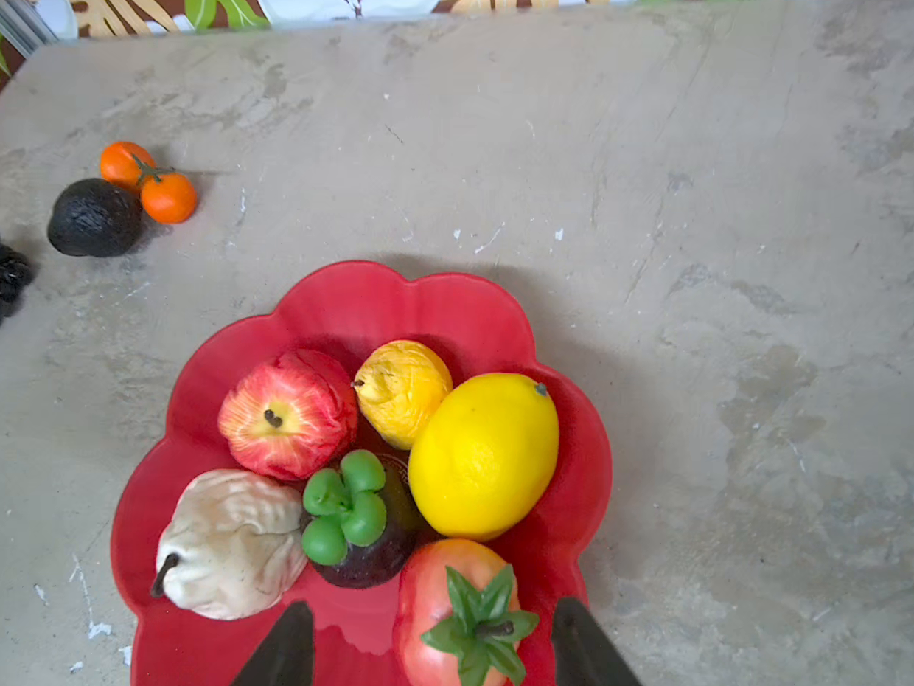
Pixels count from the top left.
Prompt: If this photo were mirrored by mistake, on which side of the apple would the big lemon at pixel (480, 454) appear, left or right?
Response: left

Prompt: Would moving the apple rightward in the camera view bring it horizontally closer to the big lemon at pixel (480, 454)?
Response: yes

Prompt: Horizontally speaking, is the strawberry at pixel (458, 622) between the avocado and the left edge of the image?
Response: no

Prompt: Does hugging the right side of the frame give more or less clearance from the avocado than hugging the left side?
Response: more

